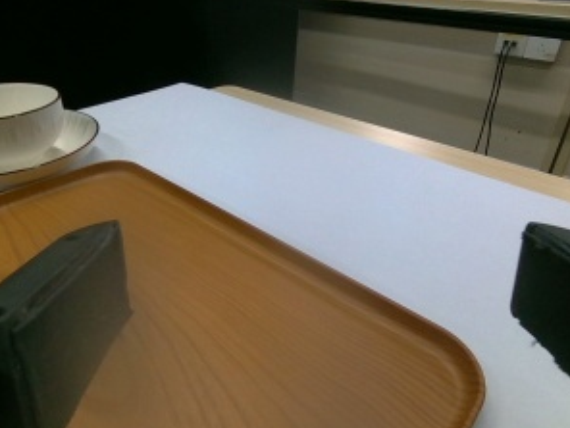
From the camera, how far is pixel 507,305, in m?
0.267 metres.
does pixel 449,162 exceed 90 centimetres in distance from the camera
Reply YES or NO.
NO
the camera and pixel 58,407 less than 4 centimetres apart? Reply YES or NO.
NO
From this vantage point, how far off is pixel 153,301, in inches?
About 10.3 inches.
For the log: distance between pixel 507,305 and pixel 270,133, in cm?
Roughly 32.8 centimetres.
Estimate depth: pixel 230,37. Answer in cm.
Maybe 105.6 centimetres.
